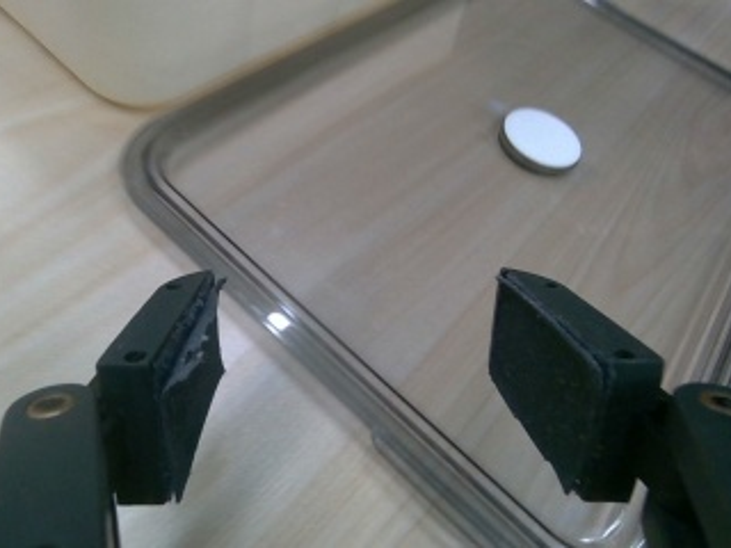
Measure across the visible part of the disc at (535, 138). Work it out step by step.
Real size ≈ 3.8 cm
Endpoints: (500, 121), (580, 161)
Size in the image = sqrt((580 - 500)^2 + (161 - 121)^2) = 89 px
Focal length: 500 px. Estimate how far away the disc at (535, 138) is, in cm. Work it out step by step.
Distance = focal length * real size / size in the image = 500 * 3.8 / 89 = 21.3 cm
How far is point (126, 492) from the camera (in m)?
0.071
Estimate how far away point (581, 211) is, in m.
0.204
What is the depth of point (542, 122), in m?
0.223
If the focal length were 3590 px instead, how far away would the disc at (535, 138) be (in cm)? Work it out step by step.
Distance = focal length * real size / size in the image = 3590 * 3.8 / 89 = 153.3 cm
